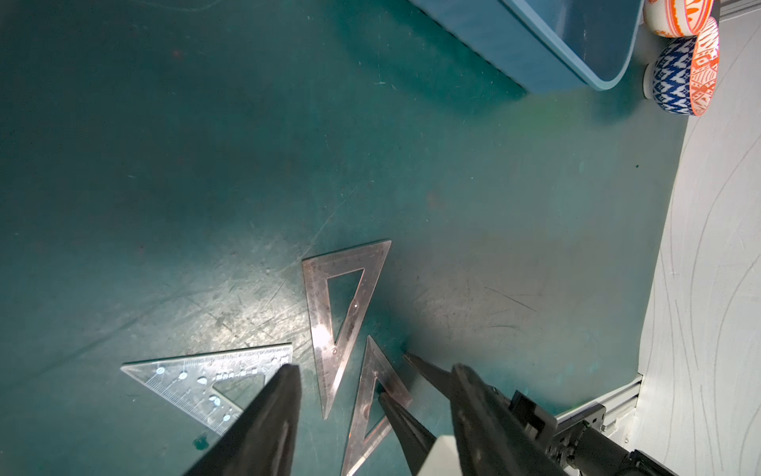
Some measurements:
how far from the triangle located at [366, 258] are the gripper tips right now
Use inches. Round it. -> It measures 4 inches.
